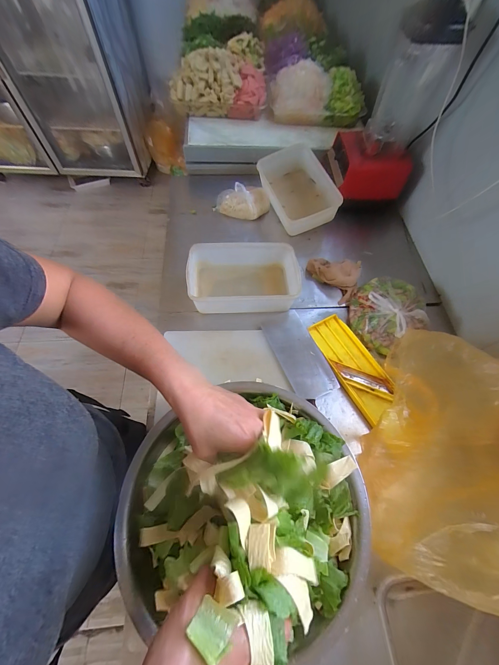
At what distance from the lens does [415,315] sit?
646 millimetres

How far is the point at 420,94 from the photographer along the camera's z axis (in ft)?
2.25

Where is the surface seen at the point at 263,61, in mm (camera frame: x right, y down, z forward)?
(55, -1079, 1046)

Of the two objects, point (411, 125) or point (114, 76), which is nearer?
point (411, 125)

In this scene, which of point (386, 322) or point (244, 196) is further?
point (244, 196)

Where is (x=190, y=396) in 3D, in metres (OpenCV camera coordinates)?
(-0.062, 0.068, 0.279)

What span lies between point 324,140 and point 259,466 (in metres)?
1.05

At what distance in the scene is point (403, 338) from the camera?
1.926ft

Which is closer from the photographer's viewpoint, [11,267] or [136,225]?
[11,267]

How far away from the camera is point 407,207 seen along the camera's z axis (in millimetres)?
828

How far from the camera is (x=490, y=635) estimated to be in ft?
1.29

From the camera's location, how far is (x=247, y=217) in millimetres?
864

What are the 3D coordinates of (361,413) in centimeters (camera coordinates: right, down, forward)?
(25.3, 18.3, 59.1)

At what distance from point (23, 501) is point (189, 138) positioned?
3.441 ft

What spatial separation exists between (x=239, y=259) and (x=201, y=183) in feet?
1.42

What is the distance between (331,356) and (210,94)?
3.179 feet

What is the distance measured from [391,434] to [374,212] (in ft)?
2.24

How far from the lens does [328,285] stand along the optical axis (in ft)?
2.46

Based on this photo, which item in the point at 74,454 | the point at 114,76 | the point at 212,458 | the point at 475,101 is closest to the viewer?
the point at 74,454

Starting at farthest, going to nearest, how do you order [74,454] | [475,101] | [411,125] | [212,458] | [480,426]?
[411,125], [475,101], [480,426], [212,458], [74,454]

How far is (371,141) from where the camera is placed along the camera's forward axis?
2.377 ft

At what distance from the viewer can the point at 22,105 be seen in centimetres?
140.3

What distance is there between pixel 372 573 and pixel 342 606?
0.485ft
